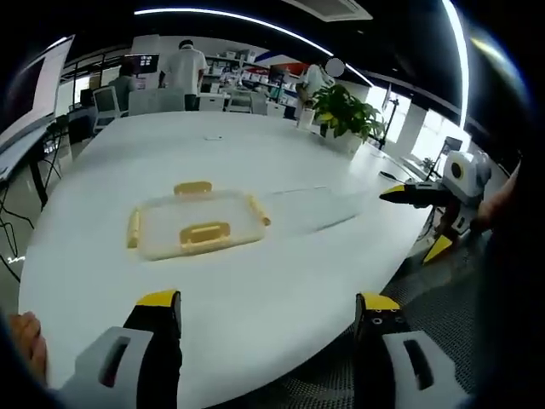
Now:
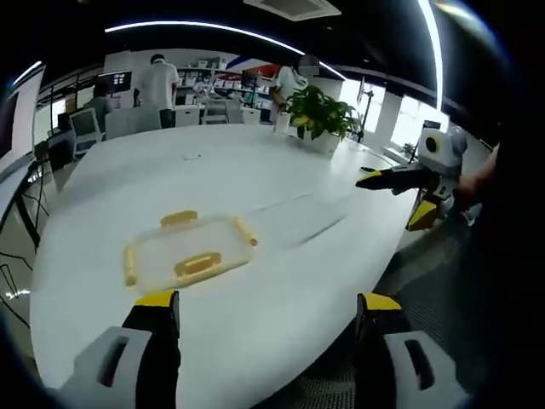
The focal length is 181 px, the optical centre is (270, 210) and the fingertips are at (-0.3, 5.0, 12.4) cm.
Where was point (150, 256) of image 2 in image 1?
[158, 221]
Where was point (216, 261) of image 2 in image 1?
[225, 233]
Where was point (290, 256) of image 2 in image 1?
[302, 242]
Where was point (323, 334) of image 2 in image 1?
[326, 330]
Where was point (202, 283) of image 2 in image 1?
[207, 254]
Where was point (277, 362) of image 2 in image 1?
[274, 353]
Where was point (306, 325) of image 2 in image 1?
[311, 316]
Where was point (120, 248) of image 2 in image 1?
[128, 211]
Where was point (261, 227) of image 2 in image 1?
[275, 208]
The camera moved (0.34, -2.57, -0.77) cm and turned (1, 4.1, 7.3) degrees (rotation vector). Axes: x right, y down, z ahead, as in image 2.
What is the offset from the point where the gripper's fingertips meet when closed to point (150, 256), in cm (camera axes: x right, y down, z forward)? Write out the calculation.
Match in image 1: (158, 221)
Lens distortion: too large to triangulate
Depth by eye ≈ 21.4 cm
Right of the camera ≈ -17.3 cm
Down from the camera ≈ 6.7 cm
Offset = (right, down, depth) - fingertips = (-17.3, 6.7, 21.4) - (-0.3, 5.0, 12.4) = (-17.0, 1.7, 9.0) cm
Would the fingertips close on that exact spot? no
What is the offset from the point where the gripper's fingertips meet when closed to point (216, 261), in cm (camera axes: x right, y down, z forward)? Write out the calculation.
Match in image 1: (225, 233)
Lens distortion: too large to triangulate
Depth by eye ≈ 21.3 cm
Right of the camera ≈ -6.7 cm
Down from the camera ≈ 6.3 cm
Offset = (right, down, depth) - fingertips = (-6.7, 6.3, 21.3) - (-0.3, 5.0, 12.4) = (-6.4, 1.3, 8.9) cm
Would the fingertips close on that exact spot? no
